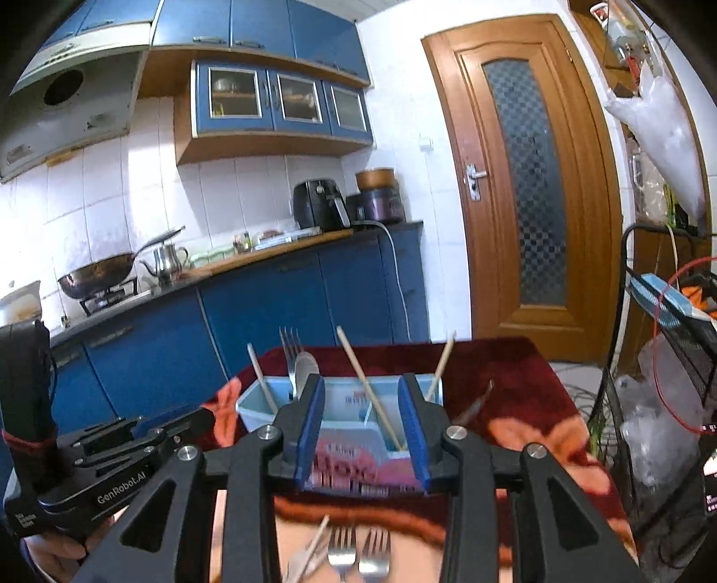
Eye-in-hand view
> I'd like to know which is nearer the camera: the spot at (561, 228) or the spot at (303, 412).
the spot at (303, 412)
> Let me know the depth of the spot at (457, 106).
101 centimetres
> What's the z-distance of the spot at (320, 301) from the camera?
103 centimetres
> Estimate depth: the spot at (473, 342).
48 centimetres
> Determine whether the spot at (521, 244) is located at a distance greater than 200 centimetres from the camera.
no
